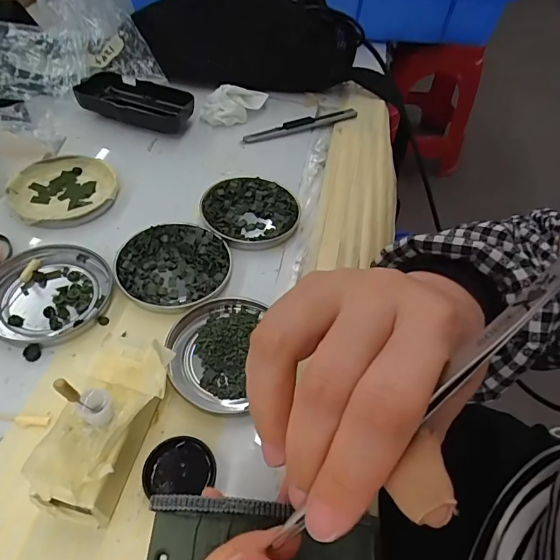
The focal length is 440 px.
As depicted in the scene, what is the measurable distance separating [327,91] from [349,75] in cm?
2.9

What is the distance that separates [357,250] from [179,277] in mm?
136

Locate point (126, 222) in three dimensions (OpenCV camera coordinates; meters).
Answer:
(-0.143, -0.054, 0.409)

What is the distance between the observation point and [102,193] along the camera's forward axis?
1.175 feet

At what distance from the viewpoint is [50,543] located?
205 mm

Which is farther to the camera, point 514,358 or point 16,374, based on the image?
point 16,374

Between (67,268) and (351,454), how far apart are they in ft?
0.84

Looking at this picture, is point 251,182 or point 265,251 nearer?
point 265,251

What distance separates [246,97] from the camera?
0.45m

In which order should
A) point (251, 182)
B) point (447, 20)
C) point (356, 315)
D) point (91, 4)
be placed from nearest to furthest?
point (356, 315) < point (251, 182) < point (91, 4) < point (447, 20)

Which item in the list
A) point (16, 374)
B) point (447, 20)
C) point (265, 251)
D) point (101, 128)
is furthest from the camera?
point (447, 20)

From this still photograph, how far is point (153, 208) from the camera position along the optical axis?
407 mm

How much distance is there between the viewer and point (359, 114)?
47.7 centimetres

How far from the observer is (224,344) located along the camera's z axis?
27.3 cm

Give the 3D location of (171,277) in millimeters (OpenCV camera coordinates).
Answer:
(-77, -2, 312)

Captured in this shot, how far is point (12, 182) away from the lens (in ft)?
1.14

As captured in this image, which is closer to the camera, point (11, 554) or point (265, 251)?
point (11, 554)

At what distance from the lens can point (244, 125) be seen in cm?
43.9

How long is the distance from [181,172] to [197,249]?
0.379 feet

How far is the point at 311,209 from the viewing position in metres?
0.37

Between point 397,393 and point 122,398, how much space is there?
0.15 m

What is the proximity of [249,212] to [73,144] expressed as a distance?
0.631 ft

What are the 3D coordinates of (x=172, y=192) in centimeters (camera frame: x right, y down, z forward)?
(-9.9, -8.0, 40.2)
